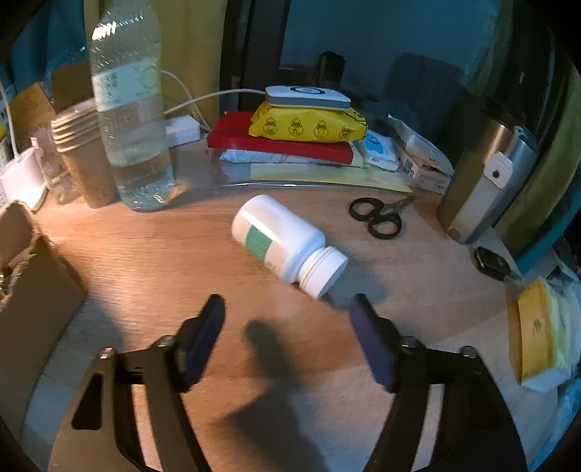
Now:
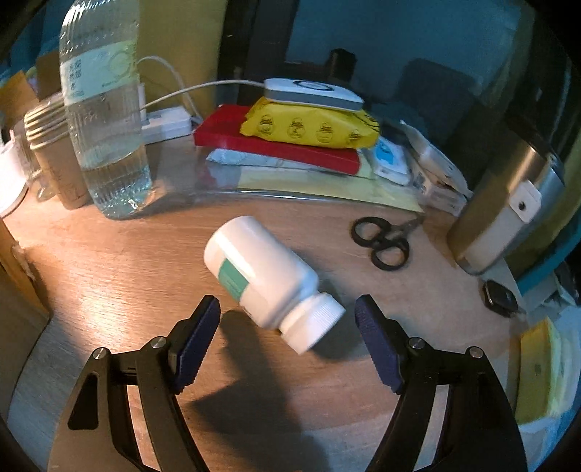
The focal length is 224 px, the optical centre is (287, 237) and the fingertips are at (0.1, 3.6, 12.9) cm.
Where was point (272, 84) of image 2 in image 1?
[272, 91]
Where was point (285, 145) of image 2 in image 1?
[287, 142]
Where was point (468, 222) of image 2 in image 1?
[453, 195]
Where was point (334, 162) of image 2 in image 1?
[331, 155]
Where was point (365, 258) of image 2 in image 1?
[363, 230]
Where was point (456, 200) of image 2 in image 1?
[443, 181]
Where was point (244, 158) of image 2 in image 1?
[253, 156]
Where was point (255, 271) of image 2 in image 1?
[275, 233]
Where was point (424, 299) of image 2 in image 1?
[419, 262]
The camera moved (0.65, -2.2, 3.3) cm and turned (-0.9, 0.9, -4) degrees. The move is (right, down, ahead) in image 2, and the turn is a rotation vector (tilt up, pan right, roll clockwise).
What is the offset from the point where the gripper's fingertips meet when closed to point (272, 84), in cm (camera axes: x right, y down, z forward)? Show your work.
Same point in image 1: (272, 91)
Lens distortion: too large to triangulate
Depth by eye ≈ 17.9 cm
Right of the camera ≈ -1.4 cm
Down from the camera ≈ -14.8 cm
Offset = (right, down, depth) − fingertips = (-1.4, -14.8, 17.9) − (0.1, 3.6, 12.9) = (-1.5, -18.4, 5.0) cm
Is that point where the fingertips would close? no
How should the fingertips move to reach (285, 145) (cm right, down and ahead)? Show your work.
Same point in image 1: (287, 142)
Lens distortion: small
Corrected for the turn = (287, 142) rotated by (0.9, -0.9, 4) degrees = (290, 138)
Parallax in y = 138 − 145 = -7 px, too small to triangulate
Depth by eye ≈ 20.9 cm
Right of the camera ≈ -0.2 cm
Down from the camera ≈ -9.2 cm
Offset = (right, down, depth) − fingertips = (-0.2, -9.2, 20.9) − (0.1, 3.6, 12.9) = (-0.3, -12.8, 8.0) cm
Is that point where the fingertips would close? no
